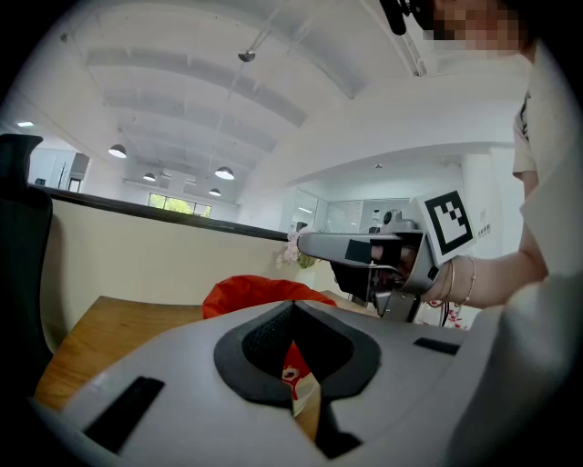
I want to know how far the spot at pixel (172, 227) is from the camera. Give it in m. Answer in a sentence.
The camera is 0.32 meters from the spot at pixel (172, 227).
In this picture, how far from the camera is the spot at pixel (261, 109)? Give it in m. Answer in a sentence.
The camera is 2.42 meters from the spot at pixel (261, 109).
In three-dimensional space, how far apart are the spot at pixel (330, 173) and the spot at pixel (370, 222)? Give it in m. Tell me briefly.
Roughly 1.86 meters.
What depth does the camera see the spot at pixel (370, 222) at? Give it in m. Tell me briefly.
Around 3.25 meters.
Please report the distance between the lens and the spot at pixel (330, 173). Give it in m. Answer in a sentence.
It's roughly 2.22 meters from the lens.
Determine whether the spot at pixel (171, 223) is positioned at a distance of less than 0.2 meters from the camera. (yes/no)
No
Which one is closer to the lens, the spot at pixel (364, 163) or the spot at pixel (343, 181), in this image? Tell me briefly.
Should be the spot at pixel (364, 163).
Compute the norm of the vector from the spot at pixel (364, 163) to the spot at pixel (171, 223). Give it in m. Tell me briefly.
Looks like 2.14 meters.
